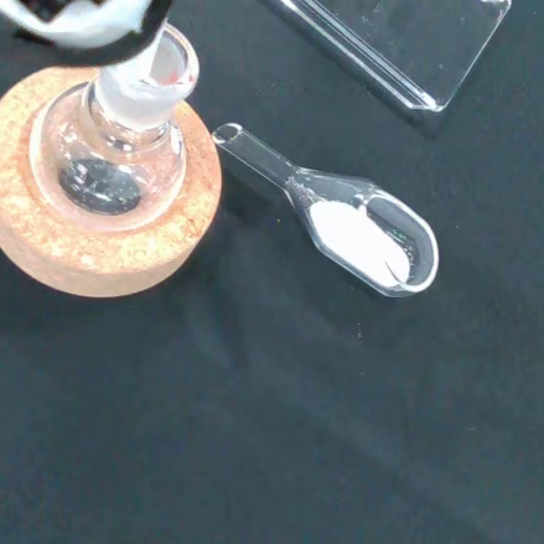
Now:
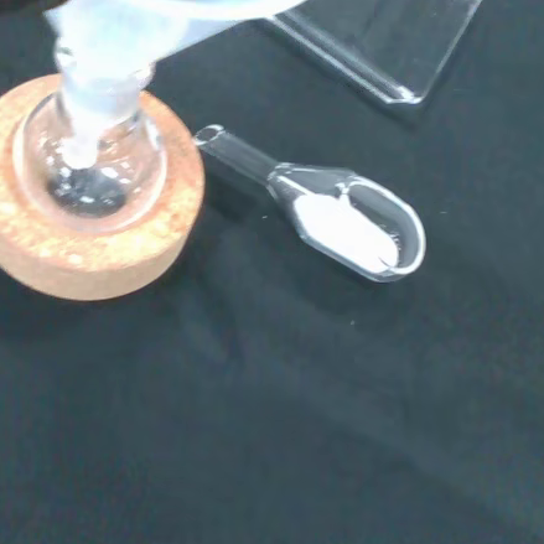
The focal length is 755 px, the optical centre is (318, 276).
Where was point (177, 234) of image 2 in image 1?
[192, 240]
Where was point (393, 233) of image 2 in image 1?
[407, 247]
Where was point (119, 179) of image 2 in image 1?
[136, 176]
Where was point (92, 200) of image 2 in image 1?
[107, 198]
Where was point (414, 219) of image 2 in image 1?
[429, 236]
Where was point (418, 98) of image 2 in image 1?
[440, 106]
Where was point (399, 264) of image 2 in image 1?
[411, 280]
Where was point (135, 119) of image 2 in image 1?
[165, 126]
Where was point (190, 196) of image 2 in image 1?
[206, 200]
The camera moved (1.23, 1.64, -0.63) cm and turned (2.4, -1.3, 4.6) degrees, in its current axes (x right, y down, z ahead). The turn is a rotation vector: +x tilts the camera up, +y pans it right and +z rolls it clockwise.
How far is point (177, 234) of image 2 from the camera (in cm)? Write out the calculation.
In image 1: (192, 240)
Lens distortion: small
With the camera's turn undone = (192, 240) rotated by (-2.4, 1.3, -4.6) degrees = (208, 281)
Shift in y = 281 − 234 = 47 px
Pixels from centre = 281 − 276 = 5 px
Depth = (focal length × move down − pixels from centre × move ahead) ÷ shift = (755 × 1.64 − 5 × (-0.63)) ÷ 47 = (1238.2 − (-3.15)) ÷ 47 = 1241.35 ÷ 47 = 26.4 cm
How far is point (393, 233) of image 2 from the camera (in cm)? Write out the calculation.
In image 1: (407, 247)
Lens distortion: small
With the camera's turn undone = (407, 247) rotated by (-2.4, 1.3, -4.6) degrees = (423, 271)
Shift in y = 271 − 233 = 38 px
Pixels from centre = 271 − 276 = -5 px
Depth = (focal length × move down − pixels from centre × move ahead) ÷ shift = (755 × 1.64 − (-5) × (-0.63)) ÷ 38 = (1238.2 − 3.15) ÷ 38 = 1235.05 ÷ 38 = 32.5 cm
